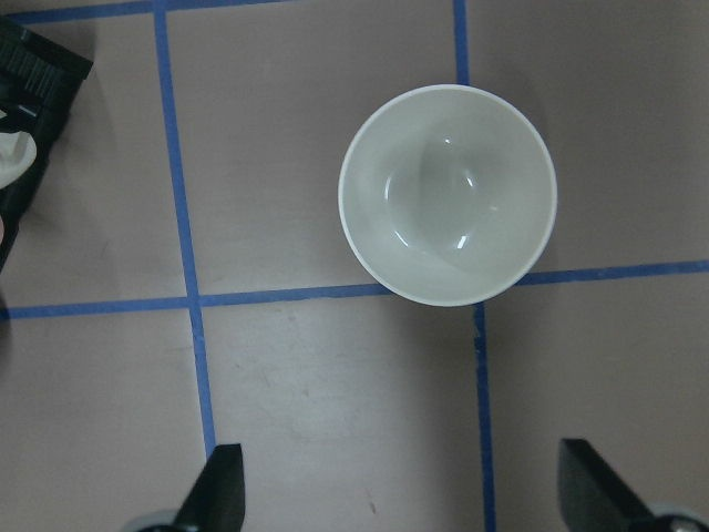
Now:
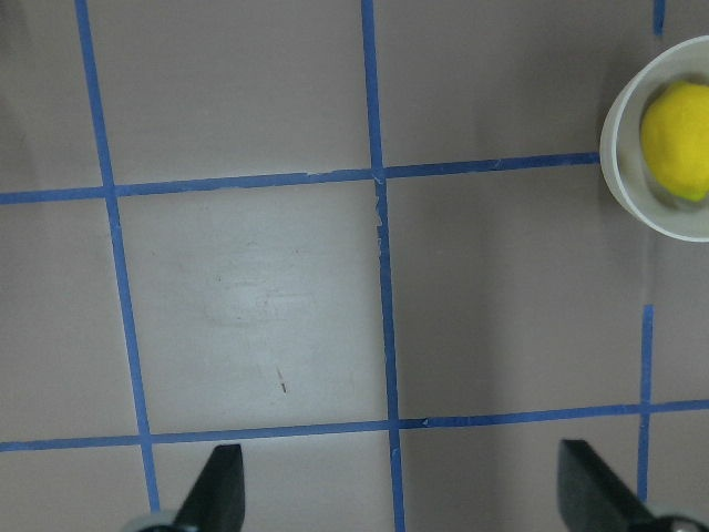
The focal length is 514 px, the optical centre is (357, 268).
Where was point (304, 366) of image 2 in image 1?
[394, 485]
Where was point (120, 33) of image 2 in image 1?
[210, 143]
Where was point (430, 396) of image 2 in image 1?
[531, 518]
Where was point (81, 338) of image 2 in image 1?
[157, 455]
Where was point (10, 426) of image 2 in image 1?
out of view
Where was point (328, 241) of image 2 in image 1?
[423, 353]
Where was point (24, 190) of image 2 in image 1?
[105, 300]
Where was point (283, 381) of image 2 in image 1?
[372, 502]
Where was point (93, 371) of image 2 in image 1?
[168, 490]
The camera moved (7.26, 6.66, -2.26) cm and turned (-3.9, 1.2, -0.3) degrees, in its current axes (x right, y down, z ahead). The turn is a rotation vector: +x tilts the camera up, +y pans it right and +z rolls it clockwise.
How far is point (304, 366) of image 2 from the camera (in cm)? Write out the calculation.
In image 1: (394, 485)
Lens distortion: small
Without the rotation = (394, 485) rotated by (3.9, -1.2, 0.3) degrees = (381, 445)
Shift in y = 445 - 366 = 79 px
Pixels from centre = 445 - 268 = 177 px
Depth = (focal length · move down - pixels from centre · move ahead) / shift = (514 · 6.66 - 177 · (-2.26)) / 79 = (3423.24 - (-400.02)) / 79 = 3823.26 / 79 = 48.4 cm
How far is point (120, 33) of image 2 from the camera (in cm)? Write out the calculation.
In image 1: (210, 143)
Lens distortion: small
Without the rotation = (210, 143) rotated by (3.9, -1.2, 0.3) degrees = (196, 104)
Shift in x = 196 - 120 = 76 px
Pixels from centre = 196 - 357 = -161 px
Depth = (focal length · move right - pixels from centre · move ahead) / shift = (514 · 7.26 - (-161) · (-2.26)) / 76 = (3731.64 - 363.86) / 76 = 3367.78 / 76 = 44.3 cm
